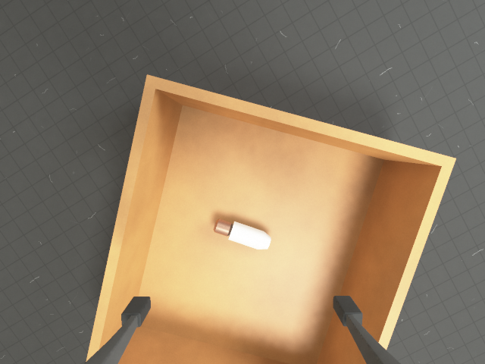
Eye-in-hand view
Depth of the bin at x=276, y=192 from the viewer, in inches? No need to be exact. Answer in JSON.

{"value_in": 9}

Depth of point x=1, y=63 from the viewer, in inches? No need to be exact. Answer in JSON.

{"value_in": 9}

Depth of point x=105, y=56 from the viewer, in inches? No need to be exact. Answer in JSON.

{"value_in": 9}

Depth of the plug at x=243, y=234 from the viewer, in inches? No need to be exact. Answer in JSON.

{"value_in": 9}

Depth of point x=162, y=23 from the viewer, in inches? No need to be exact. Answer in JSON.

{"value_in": 9}

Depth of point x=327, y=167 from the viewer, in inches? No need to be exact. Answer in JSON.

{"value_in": 9}

